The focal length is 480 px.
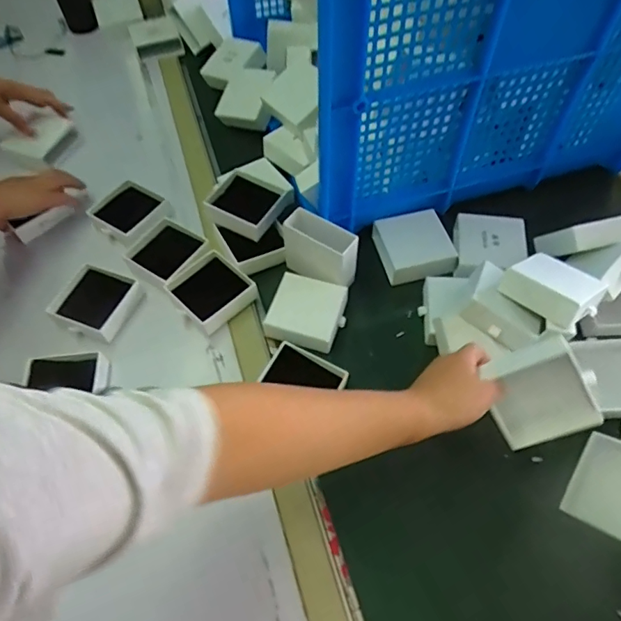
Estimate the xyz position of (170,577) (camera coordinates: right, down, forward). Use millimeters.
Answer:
(-141, 270, 488)

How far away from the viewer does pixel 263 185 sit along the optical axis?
0.74 meters

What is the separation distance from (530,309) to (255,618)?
1.429 ft

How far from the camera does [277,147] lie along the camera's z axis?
815 millimetres

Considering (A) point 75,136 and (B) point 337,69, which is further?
(A) point 75,136

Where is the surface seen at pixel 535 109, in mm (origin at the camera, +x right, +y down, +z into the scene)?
(303, -271, 649)

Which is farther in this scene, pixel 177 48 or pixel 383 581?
pixel 177 48

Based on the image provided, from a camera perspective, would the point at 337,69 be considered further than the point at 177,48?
No

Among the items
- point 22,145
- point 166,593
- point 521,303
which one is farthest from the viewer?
point 22,145

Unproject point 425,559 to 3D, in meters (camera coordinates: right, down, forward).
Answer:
(0.125, 0.272, 0.526)

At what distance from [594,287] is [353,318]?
11.41 inches

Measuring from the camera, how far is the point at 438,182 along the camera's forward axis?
0.70m

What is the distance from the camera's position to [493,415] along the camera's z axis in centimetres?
49.2

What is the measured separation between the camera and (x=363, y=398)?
41.2 centimetres

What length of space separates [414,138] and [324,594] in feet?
1.76

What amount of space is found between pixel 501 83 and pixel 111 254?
1.964 feet

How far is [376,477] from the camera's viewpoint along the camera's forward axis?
0.55 m

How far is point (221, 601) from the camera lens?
0.48 meters

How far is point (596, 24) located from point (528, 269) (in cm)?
29.1

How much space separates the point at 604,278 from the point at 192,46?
104.4 centimetres

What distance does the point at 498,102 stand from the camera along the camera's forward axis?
2.026 ft

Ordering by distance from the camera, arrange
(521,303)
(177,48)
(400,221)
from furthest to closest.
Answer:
(177,48) > (400,221) > (521,303)

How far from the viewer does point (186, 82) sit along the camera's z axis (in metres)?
1.11
